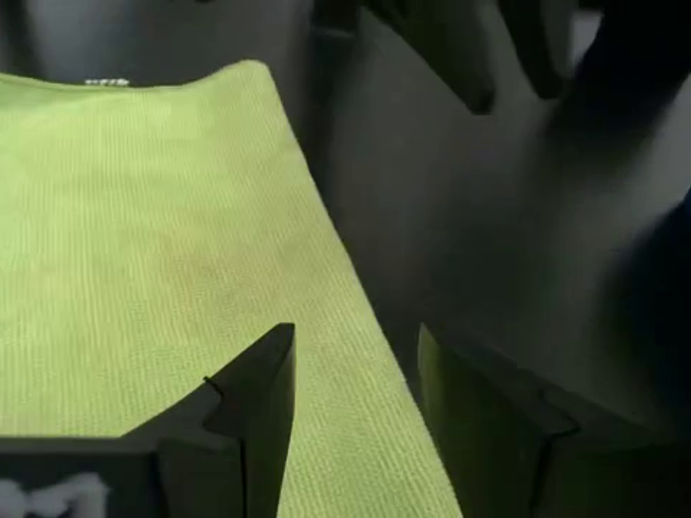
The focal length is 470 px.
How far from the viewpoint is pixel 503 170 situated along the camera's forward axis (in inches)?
11.04

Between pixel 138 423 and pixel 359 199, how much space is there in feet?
0.481

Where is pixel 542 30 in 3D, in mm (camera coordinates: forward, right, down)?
(118, 48, -56)

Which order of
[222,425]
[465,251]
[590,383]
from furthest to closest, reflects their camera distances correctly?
[465,251]
[590,383]
[222,425]

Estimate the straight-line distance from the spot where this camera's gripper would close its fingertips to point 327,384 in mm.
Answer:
63

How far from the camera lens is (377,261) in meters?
0.213

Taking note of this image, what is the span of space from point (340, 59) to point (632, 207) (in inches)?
8.43

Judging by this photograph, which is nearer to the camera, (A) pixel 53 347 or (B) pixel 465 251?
(A) pixel 53 347

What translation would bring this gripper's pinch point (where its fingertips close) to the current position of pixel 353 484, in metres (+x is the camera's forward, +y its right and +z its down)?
(0.033, 0.000, 0.050)

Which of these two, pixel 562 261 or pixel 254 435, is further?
pixel 562 261

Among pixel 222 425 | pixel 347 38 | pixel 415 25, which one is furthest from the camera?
pixel 347 38

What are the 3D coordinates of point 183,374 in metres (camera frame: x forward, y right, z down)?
(0.159, -0.057, 0.040)

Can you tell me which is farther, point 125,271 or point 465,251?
point 465,251

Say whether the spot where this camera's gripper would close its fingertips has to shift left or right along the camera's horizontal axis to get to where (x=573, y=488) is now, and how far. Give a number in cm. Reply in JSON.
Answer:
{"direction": "right", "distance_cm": 2.4}

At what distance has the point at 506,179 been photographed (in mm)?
274

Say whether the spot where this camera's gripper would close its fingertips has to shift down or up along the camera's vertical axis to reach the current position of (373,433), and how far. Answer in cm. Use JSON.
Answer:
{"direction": "down", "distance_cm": 3.9}

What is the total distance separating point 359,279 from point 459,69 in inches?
4.10

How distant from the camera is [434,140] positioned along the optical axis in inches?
11.45

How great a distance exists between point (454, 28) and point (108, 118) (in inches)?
8.18

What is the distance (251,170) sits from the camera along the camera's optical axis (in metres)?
0.240

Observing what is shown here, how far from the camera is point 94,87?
0.266 metres

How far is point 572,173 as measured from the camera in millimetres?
290

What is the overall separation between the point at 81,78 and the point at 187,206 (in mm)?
138

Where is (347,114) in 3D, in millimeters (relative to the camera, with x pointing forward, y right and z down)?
(295, 1, -91)

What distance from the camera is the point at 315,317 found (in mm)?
186

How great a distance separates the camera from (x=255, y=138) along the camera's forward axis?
258mm

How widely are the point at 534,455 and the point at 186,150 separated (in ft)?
0.748
